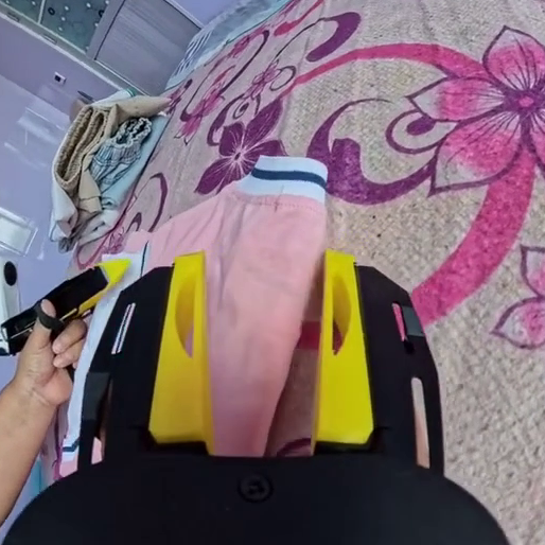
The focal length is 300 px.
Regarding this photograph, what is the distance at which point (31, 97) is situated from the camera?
190.3 cm

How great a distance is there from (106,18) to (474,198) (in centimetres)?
202.8

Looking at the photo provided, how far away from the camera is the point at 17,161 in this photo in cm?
193.0

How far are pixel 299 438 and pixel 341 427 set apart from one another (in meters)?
0.099

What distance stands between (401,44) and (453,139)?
13.8 cm

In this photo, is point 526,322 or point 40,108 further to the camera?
point 40,108

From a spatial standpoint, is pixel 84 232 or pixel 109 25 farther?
pixel 109 25

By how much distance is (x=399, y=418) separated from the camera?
0.064m

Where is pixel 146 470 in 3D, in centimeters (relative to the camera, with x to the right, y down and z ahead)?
(-2.3, 3.8, 4.7)

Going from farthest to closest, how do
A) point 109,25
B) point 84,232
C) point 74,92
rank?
1. point 74,92
2. point 109,25
3. point 84,232

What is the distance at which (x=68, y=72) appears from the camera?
1.608 m

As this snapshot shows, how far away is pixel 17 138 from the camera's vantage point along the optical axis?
1.890 m

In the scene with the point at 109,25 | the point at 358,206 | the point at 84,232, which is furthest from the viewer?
the point at 109,25

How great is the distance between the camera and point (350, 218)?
18.2 centimetres

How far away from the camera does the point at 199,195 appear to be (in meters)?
0.363

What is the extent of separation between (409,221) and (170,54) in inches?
74.03

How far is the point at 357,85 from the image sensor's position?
0.226 m

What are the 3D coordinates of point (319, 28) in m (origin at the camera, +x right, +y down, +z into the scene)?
(0.066, -0.321, 0.315)

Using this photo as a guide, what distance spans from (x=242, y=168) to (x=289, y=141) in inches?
2.63

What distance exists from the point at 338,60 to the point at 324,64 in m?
0.019

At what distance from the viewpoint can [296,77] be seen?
0.299 meters

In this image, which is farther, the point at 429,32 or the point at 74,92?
the point at 74,92

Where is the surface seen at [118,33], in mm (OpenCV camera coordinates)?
(-900, -1398, 1271)
